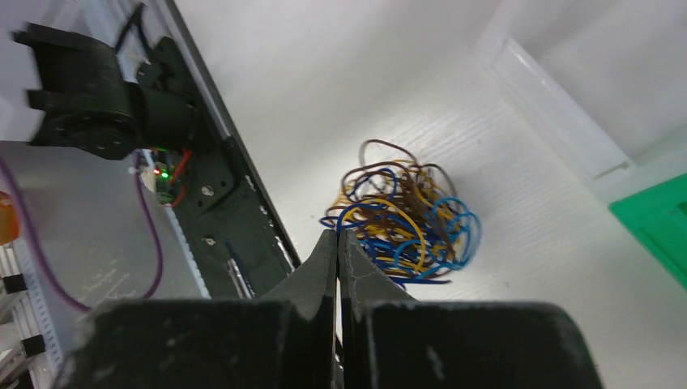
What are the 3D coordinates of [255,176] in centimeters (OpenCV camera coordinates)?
(-8.6, -2.0, 35.2)

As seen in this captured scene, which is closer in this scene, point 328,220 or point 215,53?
point 328,220

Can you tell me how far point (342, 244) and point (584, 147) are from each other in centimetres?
15.8

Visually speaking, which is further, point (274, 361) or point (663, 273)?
point (663, 273)

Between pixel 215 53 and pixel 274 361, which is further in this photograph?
pixel 215 53

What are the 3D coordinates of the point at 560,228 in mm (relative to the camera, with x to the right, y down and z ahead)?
(145, 21, 231)

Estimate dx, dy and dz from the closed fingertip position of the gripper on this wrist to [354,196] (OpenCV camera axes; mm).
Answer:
(12, -16, 144)

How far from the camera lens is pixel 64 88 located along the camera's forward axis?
24.7 centimetres

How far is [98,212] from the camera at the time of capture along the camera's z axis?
0.475 metres

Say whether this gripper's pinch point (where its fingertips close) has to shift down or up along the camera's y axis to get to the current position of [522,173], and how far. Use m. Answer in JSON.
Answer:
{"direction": "up", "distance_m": 0.032}

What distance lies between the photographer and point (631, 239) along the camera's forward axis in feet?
0.701

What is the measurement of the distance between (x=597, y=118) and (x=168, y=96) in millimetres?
355

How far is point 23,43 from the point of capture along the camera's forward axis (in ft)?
0.783

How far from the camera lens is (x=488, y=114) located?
248 millimetres

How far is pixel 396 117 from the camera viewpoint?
279 mm

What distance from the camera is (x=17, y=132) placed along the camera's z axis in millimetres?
240

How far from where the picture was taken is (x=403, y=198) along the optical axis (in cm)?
25.4

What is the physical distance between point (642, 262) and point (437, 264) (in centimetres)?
12.2

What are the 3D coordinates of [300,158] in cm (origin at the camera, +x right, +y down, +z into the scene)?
(-3.7, -3.4, 32.2)

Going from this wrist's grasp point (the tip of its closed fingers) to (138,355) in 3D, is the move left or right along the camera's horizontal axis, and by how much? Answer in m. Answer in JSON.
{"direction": "left", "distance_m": 0.016}

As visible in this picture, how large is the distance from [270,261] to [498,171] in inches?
8.66

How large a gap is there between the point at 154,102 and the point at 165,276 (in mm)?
208

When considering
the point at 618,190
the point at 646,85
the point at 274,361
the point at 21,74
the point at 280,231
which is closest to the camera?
the point at 274,361

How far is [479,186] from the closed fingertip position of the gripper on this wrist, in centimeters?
14.6

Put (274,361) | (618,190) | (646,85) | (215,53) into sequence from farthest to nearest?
(215,53) → (646,85) → (618,190) → (274,361)

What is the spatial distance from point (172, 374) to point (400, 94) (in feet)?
0.892

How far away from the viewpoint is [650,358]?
0.213m
